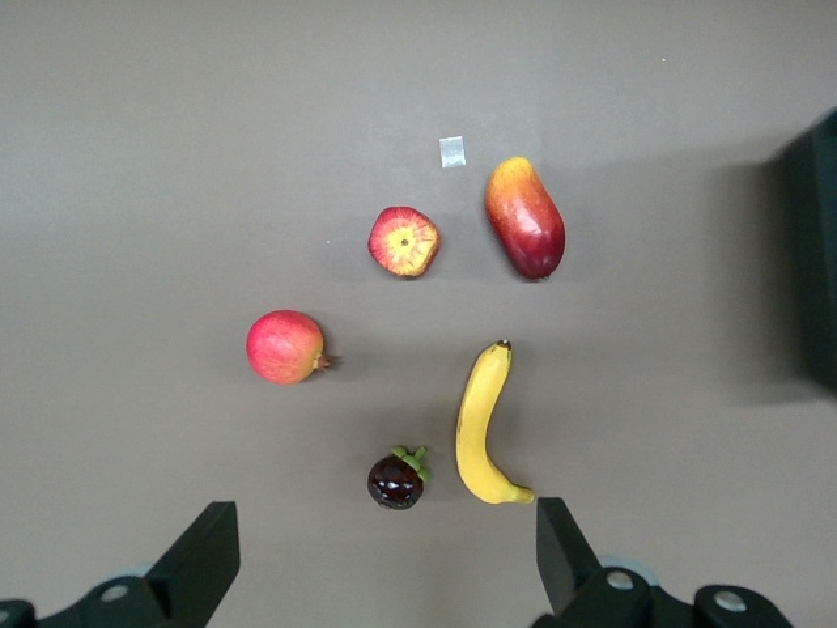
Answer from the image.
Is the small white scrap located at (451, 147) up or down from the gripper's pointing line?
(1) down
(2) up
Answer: (2) up
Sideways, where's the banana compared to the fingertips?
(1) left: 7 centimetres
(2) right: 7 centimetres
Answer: (2) right: 7 centimetres
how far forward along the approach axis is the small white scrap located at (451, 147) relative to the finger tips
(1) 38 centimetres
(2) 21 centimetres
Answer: (1) 38 centimetres
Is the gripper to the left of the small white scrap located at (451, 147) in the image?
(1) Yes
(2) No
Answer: (1) Yes
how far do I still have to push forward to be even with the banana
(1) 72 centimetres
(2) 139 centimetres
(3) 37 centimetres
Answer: (3) 37 centimetres
